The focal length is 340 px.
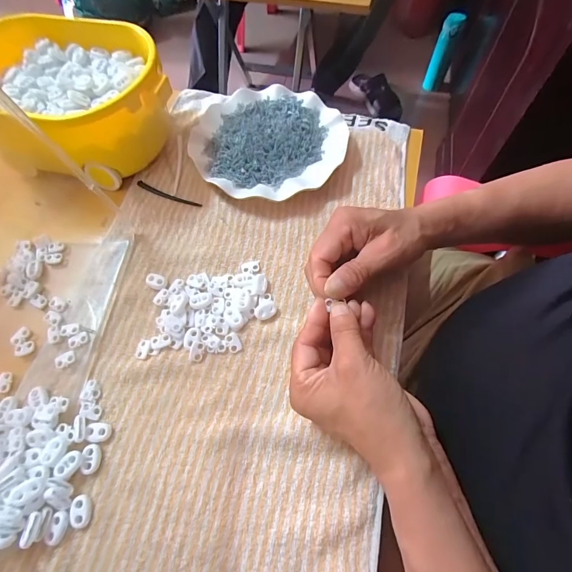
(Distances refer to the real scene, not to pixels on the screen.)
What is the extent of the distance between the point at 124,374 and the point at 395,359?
24.8cm

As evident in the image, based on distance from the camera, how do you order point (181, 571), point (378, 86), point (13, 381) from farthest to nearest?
point (378, 86) → point (13, 381) → point (181, 571)

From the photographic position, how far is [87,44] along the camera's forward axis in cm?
41.4

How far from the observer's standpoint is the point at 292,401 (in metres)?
0.263

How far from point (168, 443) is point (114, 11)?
1753 mm

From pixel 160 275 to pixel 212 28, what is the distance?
106.7cm

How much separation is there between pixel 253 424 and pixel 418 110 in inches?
54.22

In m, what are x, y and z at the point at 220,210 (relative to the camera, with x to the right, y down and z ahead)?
(-0.075, -0.086, 0.393)

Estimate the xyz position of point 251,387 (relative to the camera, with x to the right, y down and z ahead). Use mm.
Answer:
(-31, 91, 308)

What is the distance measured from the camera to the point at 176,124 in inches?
18.09

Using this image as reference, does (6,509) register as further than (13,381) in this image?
No

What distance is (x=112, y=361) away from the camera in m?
0.318

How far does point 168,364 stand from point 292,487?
0.497 ft

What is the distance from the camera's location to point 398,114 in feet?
4.267

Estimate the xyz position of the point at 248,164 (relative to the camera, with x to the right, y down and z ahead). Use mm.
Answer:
(-44, -143, 404)

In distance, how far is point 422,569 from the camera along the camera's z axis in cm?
19.9

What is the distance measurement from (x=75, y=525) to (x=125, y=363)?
126mm

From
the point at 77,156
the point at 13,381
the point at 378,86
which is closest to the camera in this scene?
the point at 13,381

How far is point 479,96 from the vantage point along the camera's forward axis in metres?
0.824

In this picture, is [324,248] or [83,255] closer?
[324,248]

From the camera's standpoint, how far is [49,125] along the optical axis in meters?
0.318

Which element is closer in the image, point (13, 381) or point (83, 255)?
point (13, 381)

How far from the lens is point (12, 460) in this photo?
10.69 inches
